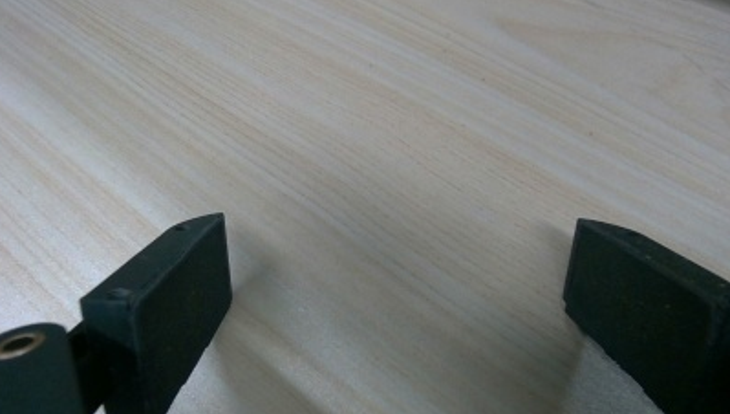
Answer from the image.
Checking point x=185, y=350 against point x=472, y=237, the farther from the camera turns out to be point x=472, y=237.
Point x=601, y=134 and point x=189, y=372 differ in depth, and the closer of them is point x=189, y=372.
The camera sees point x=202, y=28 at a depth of 14.9 cm.
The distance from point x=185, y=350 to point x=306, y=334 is 3.3 cm.
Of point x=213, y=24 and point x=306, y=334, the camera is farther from point x=213, y=24.
